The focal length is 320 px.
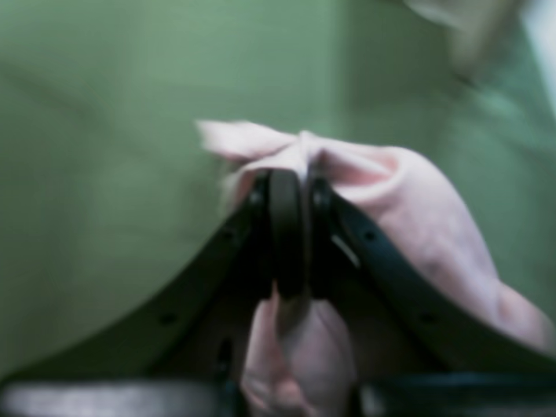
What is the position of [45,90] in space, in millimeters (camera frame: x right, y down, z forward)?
(-240, -123, 345)

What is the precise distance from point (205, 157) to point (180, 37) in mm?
156

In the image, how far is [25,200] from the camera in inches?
12.12

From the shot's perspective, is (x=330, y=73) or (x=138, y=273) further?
(x=330, y=73)

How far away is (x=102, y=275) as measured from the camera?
0.288m

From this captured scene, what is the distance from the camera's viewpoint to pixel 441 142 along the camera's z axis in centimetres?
35.1

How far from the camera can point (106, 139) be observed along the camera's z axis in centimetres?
33.3

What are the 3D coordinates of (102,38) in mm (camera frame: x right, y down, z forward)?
(-195, -190, 368)

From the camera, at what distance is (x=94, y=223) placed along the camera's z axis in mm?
304

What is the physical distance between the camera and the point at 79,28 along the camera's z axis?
1.211ft

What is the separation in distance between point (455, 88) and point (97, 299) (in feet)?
1.462

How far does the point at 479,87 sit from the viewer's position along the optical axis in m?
0.379

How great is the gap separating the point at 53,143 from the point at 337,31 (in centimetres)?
34.1

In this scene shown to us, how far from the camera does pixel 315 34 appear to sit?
15.34 inches

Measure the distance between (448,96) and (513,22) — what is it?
0.302ft

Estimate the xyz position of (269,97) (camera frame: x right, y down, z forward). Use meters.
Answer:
(-0.008, -0.125, 0.358)

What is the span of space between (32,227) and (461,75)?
494 millimetres

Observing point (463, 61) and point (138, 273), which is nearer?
point (138, 273)

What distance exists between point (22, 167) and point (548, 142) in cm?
57.3

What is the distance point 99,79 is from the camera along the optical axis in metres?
0.353
